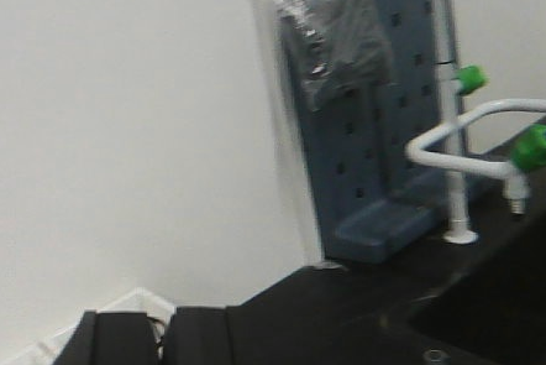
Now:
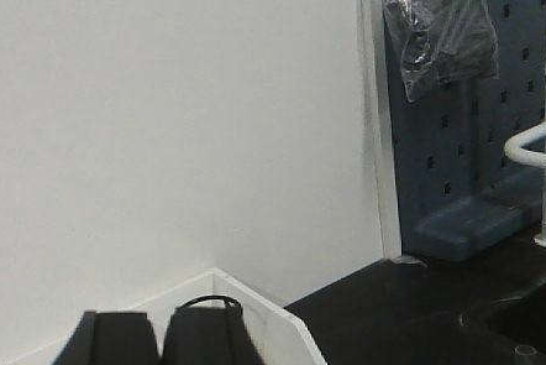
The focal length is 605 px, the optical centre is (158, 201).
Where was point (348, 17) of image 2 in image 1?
[248, 33]
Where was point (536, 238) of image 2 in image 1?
[446, 235]
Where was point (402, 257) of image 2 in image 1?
[323, 263]
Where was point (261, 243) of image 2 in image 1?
[183, 263]
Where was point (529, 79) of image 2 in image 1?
[424, 84]
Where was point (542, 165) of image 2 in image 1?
[444, 165]
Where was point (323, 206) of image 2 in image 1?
[241, 220]
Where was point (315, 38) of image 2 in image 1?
[218, 55]
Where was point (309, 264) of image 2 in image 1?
[233, 279]
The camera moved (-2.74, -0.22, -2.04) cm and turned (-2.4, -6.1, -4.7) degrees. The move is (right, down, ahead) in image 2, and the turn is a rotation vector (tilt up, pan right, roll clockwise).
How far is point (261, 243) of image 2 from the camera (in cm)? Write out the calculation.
In image 1: (183, 263)
Lens distortion: small
Corrected for the turn = (183, 263) rotated by (2.4, 6.1, 4.7) degrees = (244, 242)
Disparity in x = 244 − 261 = -17 px
Pixels from centre = 244 − 158 = 86 px
Depth = (focal length × move right − pixels from centre × move ahead) / disparity = (605 × (-2.74) − 86 × (-2.04)) / (-17) = (-1657.7 − (-175.44)) / (-17) = -1482.26 / (-17) = 87.2 cm
